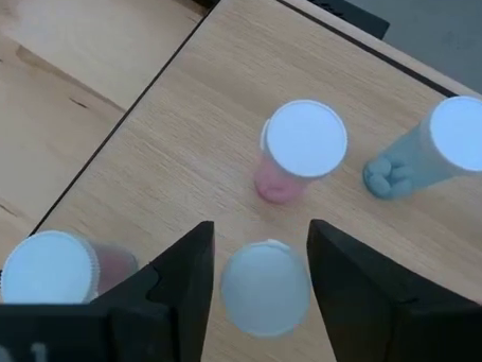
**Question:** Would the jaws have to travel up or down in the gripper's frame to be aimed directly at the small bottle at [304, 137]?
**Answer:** up

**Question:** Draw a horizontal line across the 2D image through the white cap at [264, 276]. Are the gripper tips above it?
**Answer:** yes

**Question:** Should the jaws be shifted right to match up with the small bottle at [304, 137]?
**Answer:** yes

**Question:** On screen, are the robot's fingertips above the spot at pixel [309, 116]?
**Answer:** no

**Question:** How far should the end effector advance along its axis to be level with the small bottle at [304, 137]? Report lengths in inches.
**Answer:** 0.5 in

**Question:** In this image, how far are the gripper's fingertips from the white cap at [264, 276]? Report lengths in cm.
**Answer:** 1.9 cm

